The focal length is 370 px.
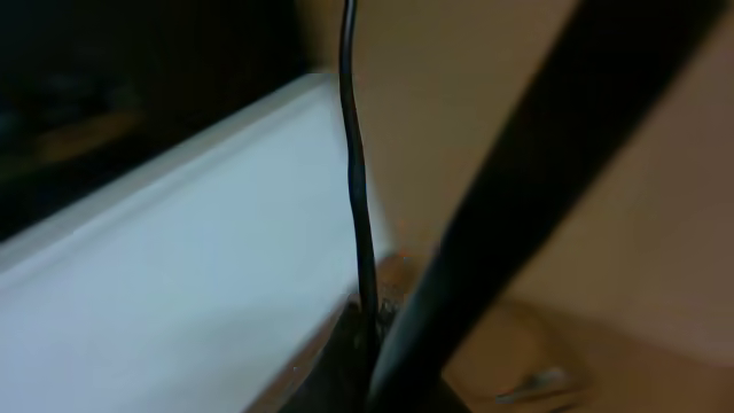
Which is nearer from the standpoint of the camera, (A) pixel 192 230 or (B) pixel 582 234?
(A) pixel 192 230

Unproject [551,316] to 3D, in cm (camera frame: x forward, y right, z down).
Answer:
(59.4, 30.1, 17.8)

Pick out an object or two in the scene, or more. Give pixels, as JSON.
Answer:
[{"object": "thin black cable", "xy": [358, 207]}]

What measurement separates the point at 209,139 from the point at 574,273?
1.774 feet

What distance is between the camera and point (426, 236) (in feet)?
2.260

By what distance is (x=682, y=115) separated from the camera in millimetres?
363

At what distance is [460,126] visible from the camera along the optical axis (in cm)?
51.5

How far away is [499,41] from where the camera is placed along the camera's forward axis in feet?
1.395

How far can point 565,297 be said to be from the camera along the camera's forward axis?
0.574 meters

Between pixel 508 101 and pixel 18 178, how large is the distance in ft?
1.740

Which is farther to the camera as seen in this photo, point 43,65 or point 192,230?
point 192,230

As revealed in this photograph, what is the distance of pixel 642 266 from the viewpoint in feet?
1.540

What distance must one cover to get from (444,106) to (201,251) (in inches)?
14.65

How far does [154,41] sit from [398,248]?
53.5 centimetres

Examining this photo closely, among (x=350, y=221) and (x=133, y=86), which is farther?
(x=350, y=221)

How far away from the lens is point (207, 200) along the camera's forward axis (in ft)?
1.519

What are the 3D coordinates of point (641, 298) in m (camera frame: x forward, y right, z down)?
(0.495, 0.374, 0.126)

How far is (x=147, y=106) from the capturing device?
1.406 ft
